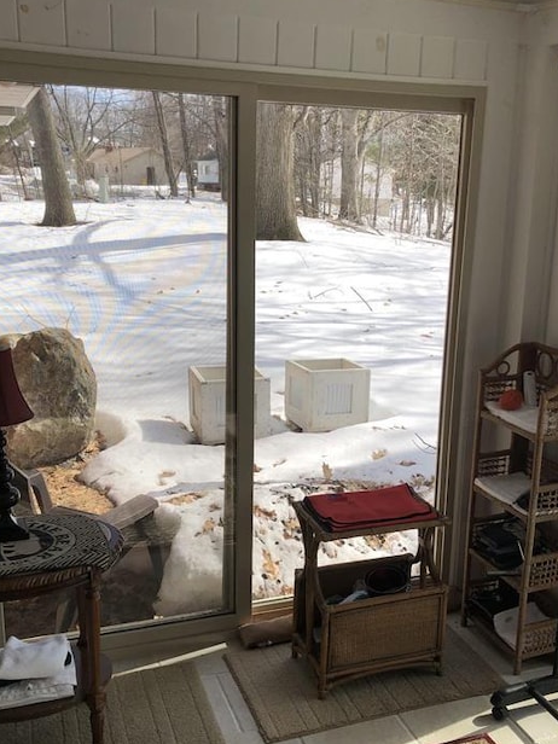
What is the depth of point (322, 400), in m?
3.54
